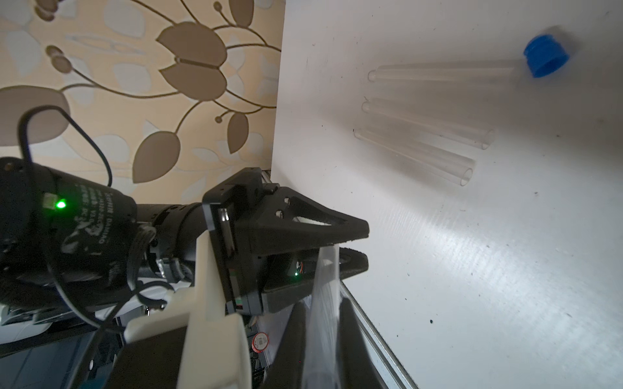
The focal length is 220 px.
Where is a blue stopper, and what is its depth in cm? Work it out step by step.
Location: (546, 54)
Edges: (534, 38), (554, 71)
Apparent size = sqrt((554 - 534)^2 + (71 - 38)^2) = 39 px
Physical size ≈ 2.3 cm
Depth = focal length * physical size / apparent size = 220 * 2.3 / 39 = 13.0 cm
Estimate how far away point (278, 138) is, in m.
0.54
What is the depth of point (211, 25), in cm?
48.6
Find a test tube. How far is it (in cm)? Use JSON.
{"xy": [464, 131], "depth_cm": 18.1}
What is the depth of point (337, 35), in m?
0.32
